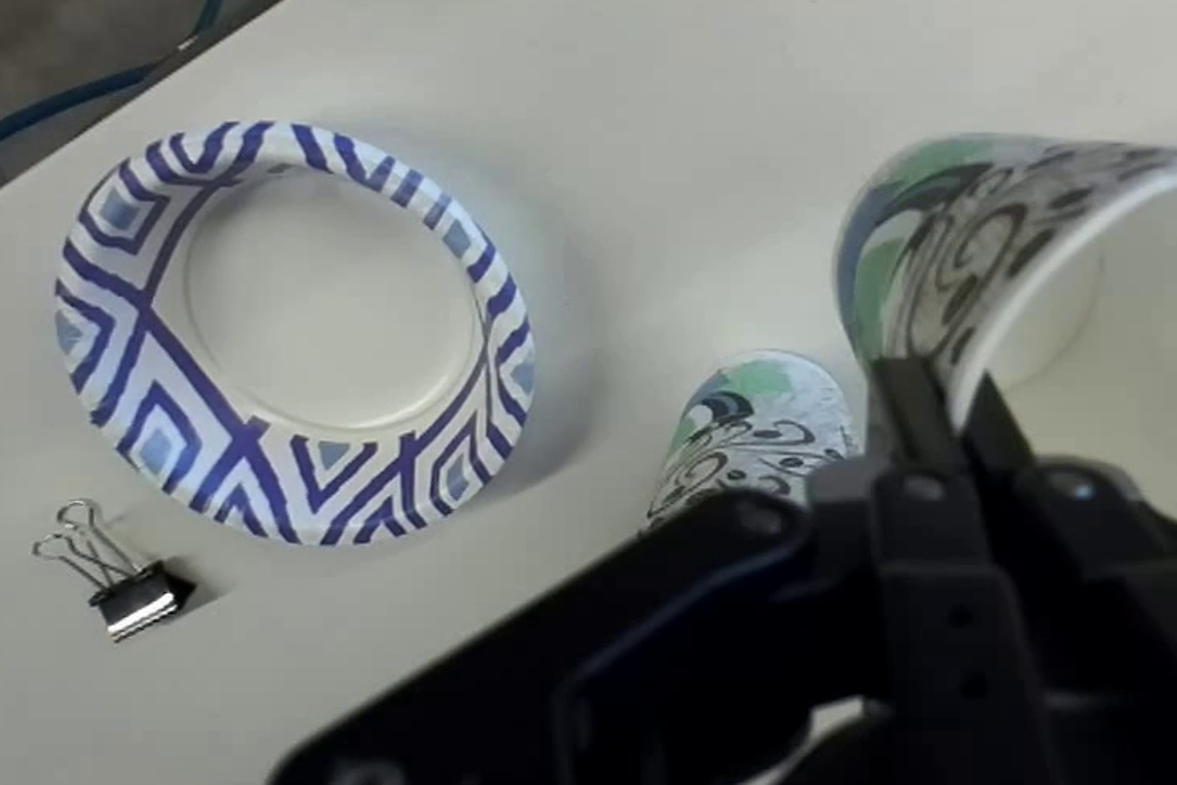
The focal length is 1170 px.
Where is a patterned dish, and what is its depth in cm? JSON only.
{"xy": [281, 477], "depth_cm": 41.0}
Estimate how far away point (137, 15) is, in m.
1.270
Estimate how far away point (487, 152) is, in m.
0.382
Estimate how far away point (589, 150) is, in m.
0.381
